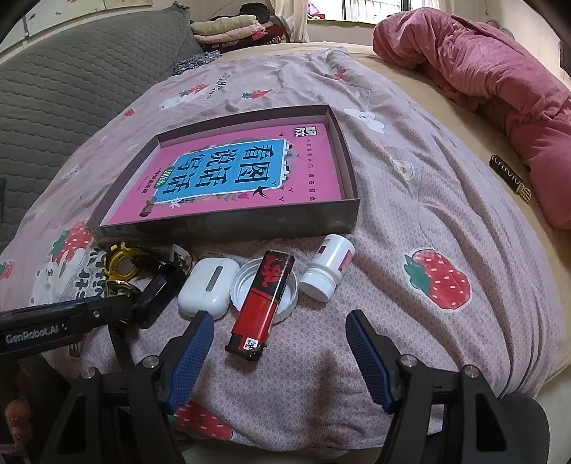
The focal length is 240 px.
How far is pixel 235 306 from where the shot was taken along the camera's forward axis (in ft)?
0.534

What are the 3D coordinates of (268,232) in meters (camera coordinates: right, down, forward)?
(-0.014, 0.000, 0.202)

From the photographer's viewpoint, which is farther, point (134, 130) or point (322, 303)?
point (134, 130)

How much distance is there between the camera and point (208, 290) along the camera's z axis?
16.6 centimetres

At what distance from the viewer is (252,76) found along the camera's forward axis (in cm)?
58.6

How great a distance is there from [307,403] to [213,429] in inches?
3.24

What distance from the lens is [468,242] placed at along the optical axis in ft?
0.578

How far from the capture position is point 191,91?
1.975 feet

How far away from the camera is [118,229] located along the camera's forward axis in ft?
0.664

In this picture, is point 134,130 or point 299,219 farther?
point 134,130

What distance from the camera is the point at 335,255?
0.165m

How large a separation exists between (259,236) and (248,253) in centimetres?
1.7

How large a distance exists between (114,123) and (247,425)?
0.852 metres

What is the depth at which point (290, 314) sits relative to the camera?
0.164 meters

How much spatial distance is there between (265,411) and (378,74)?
0.837 m

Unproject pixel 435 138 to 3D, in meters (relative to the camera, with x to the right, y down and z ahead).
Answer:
(0.234, -0.153, 0.292)

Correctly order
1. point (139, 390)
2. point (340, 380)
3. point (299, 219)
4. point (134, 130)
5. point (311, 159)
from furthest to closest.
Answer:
point (134, 130) → point (311, 159) → point (299, 219) → point (340, 380) → point (139, 390)

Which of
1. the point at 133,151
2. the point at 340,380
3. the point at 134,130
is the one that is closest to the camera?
the point at 340,380

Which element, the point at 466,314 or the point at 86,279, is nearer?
the point at 466,314

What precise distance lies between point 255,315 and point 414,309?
0.378ft

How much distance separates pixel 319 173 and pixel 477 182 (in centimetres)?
21.3

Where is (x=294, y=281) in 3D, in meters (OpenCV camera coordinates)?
(0.007, 0.037, 0.174)

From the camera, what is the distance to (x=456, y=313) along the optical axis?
0.466ft
